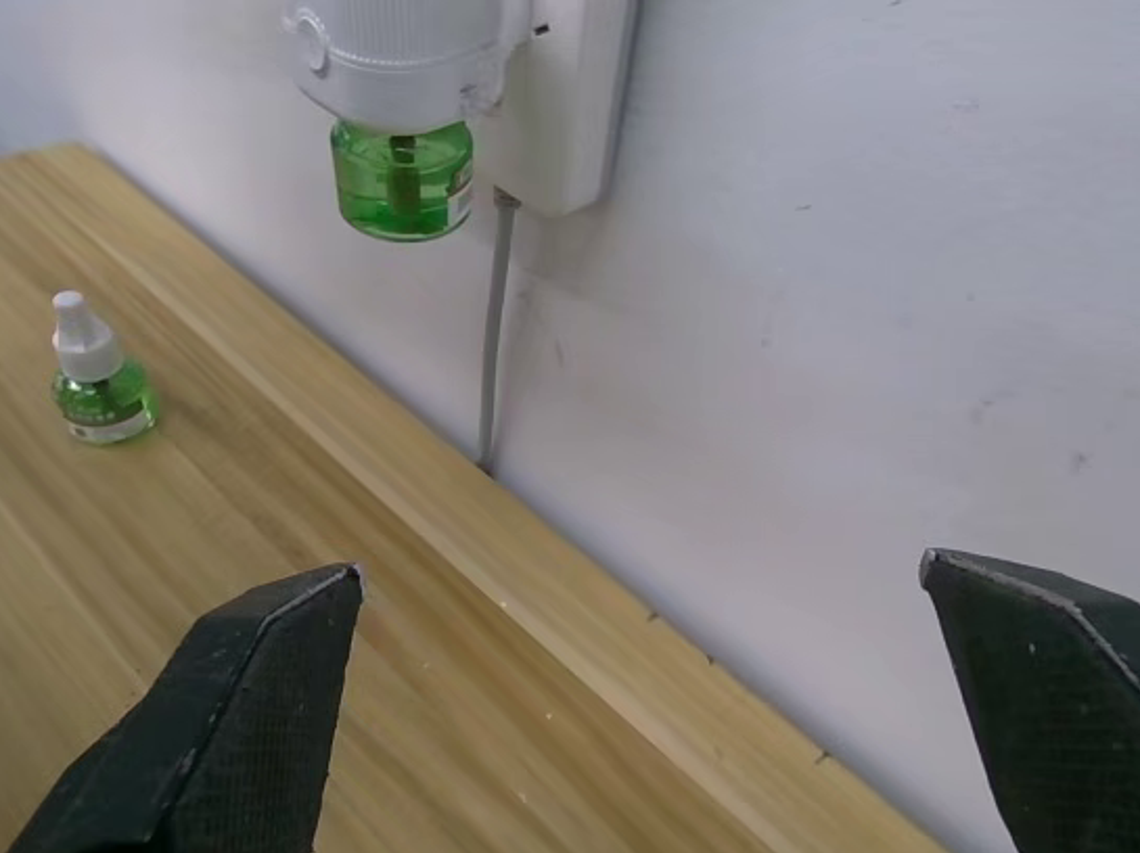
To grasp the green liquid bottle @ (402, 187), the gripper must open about 4.0 centimeters.
